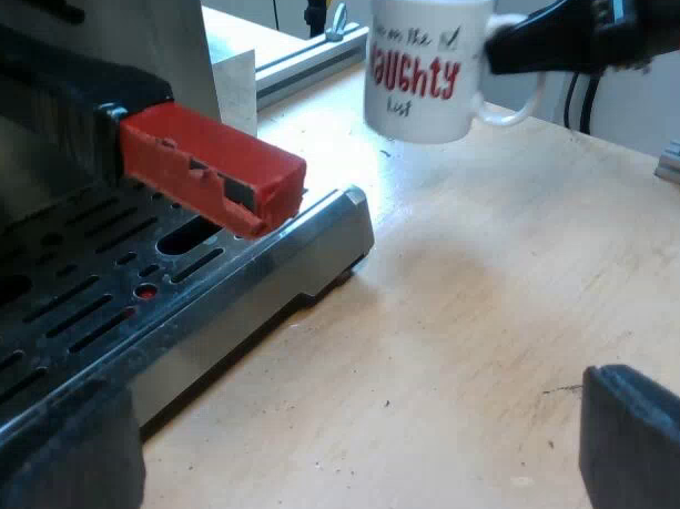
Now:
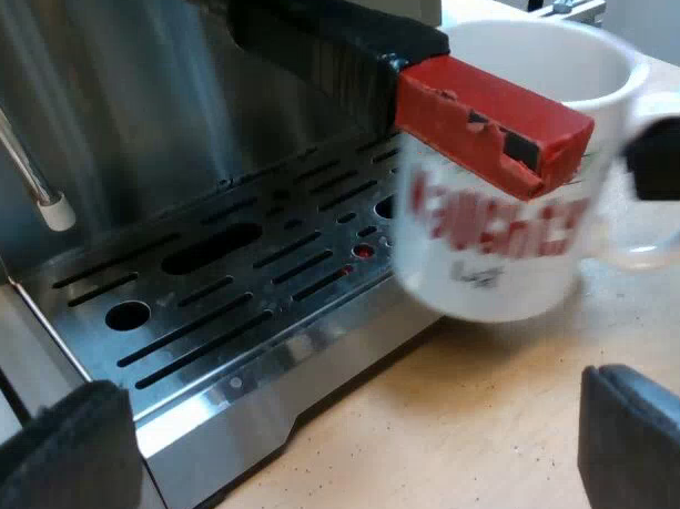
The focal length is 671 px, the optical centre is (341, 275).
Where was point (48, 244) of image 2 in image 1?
out of view
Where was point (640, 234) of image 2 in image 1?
[416, 243]
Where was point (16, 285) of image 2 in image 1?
out of view
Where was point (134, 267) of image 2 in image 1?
out of view
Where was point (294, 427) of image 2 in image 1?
hidden
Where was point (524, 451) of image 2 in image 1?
[325, 466]
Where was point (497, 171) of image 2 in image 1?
[224, 213]
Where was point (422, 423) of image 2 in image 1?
[225, 456]
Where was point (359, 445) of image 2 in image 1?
[161, 491]
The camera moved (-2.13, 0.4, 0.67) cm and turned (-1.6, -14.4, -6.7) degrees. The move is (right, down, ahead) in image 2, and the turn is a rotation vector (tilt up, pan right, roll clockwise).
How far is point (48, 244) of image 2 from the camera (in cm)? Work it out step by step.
In image 1: out of view, so can't triangulate
Depth by eye ≈ 32.3 cm
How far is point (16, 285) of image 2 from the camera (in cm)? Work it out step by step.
In image 1: out of view, so can't triangulate
Depth by eye ≈ 31.7 cm
